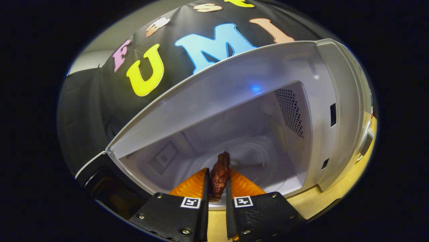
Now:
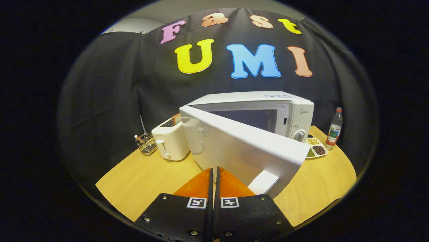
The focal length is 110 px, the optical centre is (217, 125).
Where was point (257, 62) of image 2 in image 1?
[220, 44]
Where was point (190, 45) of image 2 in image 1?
[138, 61]
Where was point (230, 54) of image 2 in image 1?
[183, 50]
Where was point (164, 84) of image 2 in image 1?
[129, 117]
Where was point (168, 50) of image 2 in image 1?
[121, 77]
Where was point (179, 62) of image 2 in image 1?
[133, 85]
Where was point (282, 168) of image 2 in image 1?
moved
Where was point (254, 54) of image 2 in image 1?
[213, 38]
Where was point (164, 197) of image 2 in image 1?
on the gripper
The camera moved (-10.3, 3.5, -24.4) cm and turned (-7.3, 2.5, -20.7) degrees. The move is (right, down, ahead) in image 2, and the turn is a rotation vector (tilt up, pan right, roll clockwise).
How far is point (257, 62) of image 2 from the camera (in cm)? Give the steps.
In image 1: (220, 44)
Lens distortion: too large to triangulate
Depth by eye ≈ 56.5 cm
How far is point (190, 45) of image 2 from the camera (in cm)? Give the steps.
In image 1: (138, 61)
Lens distortion: too large to triangulate
Depth by eye ≈ 58.7 cm
